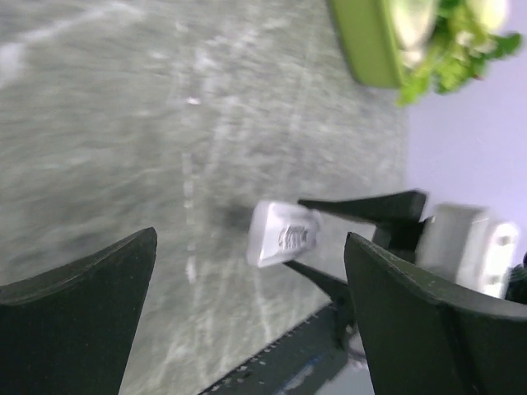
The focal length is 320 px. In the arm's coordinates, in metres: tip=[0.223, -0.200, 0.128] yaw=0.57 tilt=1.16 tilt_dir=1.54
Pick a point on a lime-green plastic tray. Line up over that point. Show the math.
Lime-green plastic tray: at (365, 25)
Going straight down, the gripper lands at: (120, 221)
Offset right in the image ≈ 0.280 m
Offset up in the image ≈ 0.231 m
Image right, in the arm's axes = (cos(yaw), sin(yaw)) = (cos(0.57), sin(0.57)) = (0.842, 0.540)
Image up, in the arm's axes = (-sin(yaw), cos(yaw)) = (-0.540, 0.842)
Move = offset right × image right + offset up × image up = 0.280 × (0.842, 0.540) + 0.231 × (-0.540, 0.842) = (0.111, 0.346) m
New position = tip + move = (0.223, -0.200) + (0.111, 0.346) = (0.334, 0.146) m
Distance to move = √(0.111² + 0.346²) = 0.363 m
Lined up before the move (within 0.02 m)? 0.363 ≥ 0.02, so no
